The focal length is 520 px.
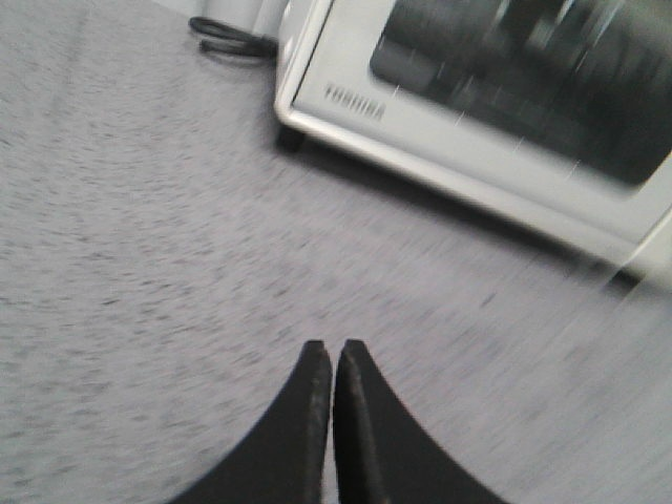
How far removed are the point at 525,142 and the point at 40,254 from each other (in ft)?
0.94

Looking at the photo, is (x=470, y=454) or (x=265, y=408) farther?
(x=470, y=454)

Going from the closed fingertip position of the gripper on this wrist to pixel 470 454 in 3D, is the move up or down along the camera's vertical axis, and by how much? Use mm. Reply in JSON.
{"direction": "down", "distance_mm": 52}

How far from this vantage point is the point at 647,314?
0.39 m

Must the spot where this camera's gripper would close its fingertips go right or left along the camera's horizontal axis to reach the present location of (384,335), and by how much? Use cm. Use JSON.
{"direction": "right", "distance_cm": 2.2}

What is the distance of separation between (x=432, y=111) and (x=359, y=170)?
76 mm

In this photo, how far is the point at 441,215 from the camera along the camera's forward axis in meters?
0.37

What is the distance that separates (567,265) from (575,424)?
179 mm

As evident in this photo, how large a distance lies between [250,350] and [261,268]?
0.168 ft

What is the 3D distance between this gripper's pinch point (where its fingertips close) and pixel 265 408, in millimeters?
71

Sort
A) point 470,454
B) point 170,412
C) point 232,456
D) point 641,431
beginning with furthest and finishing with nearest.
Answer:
point 641,431
point 470,454
point 170,412
point 232,456

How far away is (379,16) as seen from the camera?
0.969 ft

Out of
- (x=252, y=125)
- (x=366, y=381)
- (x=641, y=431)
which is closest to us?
(x=366, y=381)

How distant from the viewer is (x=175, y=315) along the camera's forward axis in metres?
0.20

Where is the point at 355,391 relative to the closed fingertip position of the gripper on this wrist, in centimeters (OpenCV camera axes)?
(0.4, -0.6, -2.8)

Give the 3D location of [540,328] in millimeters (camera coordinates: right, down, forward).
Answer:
(117, 55, 298)

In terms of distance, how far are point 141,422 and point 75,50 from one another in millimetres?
296

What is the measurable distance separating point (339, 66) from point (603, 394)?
0.750 ft

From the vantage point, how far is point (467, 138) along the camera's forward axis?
1.102 ft

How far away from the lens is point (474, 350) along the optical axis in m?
0.25

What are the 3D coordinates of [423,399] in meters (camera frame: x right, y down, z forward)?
(0.036, 0.069, 0.213)

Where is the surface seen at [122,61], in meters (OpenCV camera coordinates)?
(-0.153, -0.122, 0.374)

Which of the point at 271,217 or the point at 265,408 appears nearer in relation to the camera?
the point at 265,408

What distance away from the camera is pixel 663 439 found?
26.3 cm

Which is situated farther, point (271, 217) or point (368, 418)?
point (271, 217)

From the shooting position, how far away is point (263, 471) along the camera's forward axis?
0.07 meters

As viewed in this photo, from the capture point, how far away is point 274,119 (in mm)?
397
